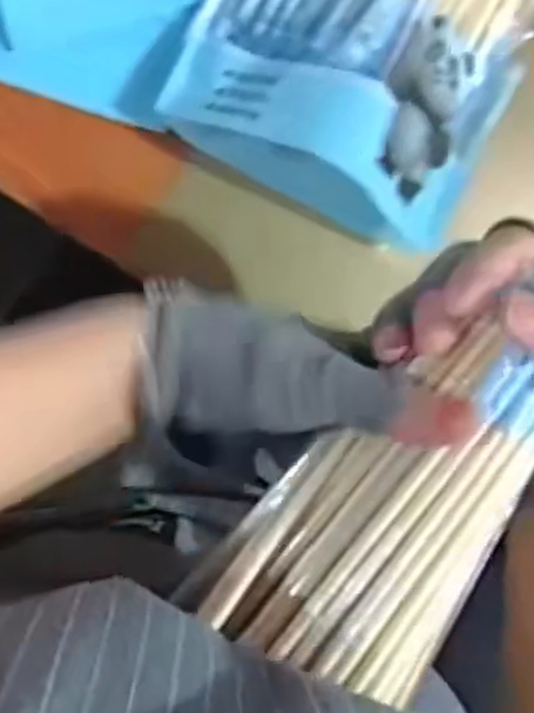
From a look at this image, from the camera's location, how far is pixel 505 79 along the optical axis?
47.2 cm

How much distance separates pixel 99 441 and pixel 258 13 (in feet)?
0.80

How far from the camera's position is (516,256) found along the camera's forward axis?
30.7cm

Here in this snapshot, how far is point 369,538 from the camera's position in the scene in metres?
0.31

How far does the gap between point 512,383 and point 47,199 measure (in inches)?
10.59

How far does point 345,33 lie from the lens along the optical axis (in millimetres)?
430

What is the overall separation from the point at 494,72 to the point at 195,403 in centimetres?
26.9

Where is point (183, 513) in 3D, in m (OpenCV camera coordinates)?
(-0.048, 0.088, 0.467)

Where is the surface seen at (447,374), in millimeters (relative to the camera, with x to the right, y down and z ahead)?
(63, 6, 309)

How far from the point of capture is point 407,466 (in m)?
0.31

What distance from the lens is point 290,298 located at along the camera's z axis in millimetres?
495

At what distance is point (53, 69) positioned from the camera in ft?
1.45

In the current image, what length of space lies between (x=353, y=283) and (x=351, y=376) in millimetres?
191

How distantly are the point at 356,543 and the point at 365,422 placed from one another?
4.5 centimetres

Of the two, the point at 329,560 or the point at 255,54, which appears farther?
the point at 255,54

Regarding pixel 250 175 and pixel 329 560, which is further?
pixel 250 175

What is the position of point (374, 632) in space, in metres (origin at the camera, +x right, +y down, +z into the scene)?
(0.037, 0.097, 0.304)

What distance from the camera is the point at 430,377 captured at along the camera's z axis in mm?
311

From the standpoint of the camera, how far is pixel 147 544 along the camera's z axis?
0.45 m

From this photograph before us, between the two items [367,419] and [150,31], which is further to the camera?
[150,31]

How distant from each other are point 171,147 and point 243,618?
26.3 cm
